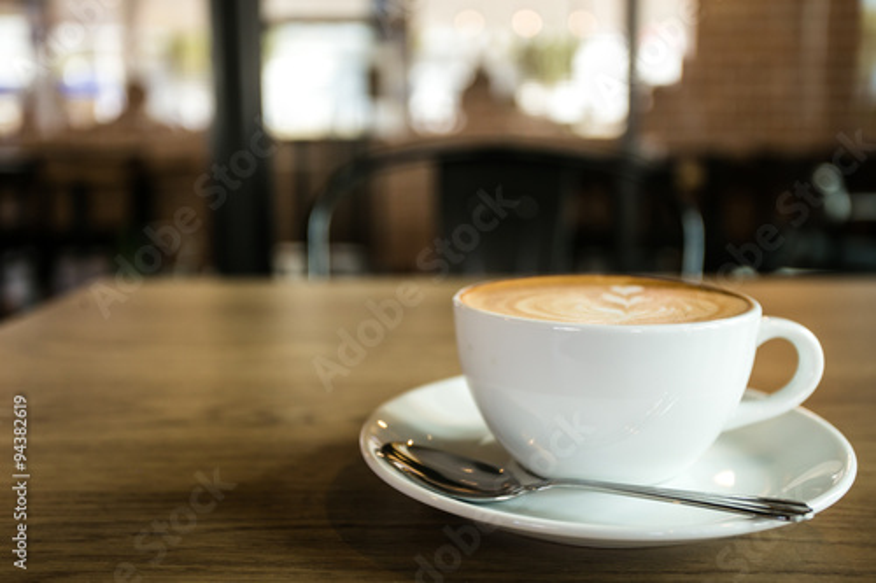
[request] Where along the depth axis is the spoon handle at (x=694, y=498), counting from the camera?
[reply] It's roughly 40.5cm from the lens.
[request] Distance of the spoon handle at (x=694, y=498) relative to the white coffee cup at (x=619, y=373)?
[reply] Best guess: 4.7cm.
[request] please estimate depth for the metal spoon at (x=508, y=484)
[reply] It's about 42.0cm away.
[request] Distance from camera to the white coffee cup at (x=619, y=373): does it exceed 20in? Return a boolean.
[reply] False
